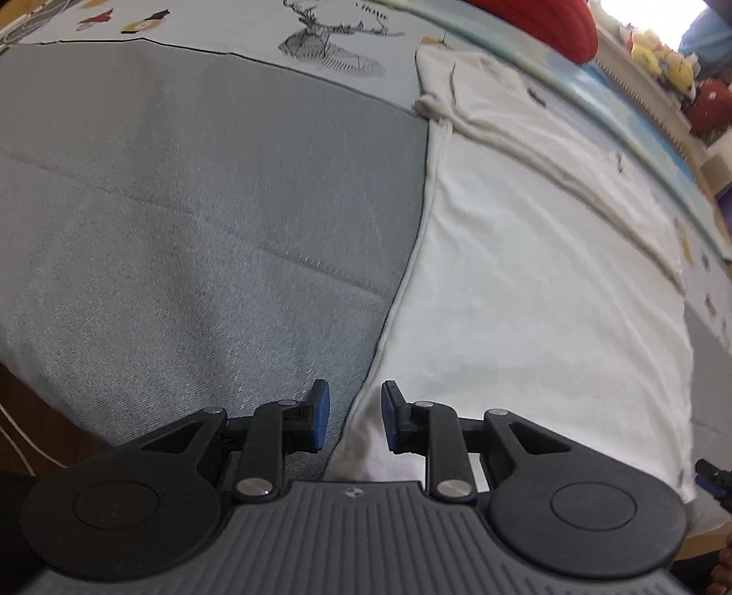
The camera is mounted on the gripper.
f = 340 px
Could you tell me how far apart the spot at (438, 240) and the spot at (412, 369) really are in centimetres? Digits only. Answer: 9.7
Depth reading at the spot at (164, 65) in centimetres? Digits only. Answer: 24.1
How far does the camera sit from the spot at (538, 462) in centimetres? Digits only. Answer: 6.3
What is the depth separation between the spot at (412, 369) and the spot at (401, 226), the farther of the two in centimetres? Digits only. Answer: 4.2
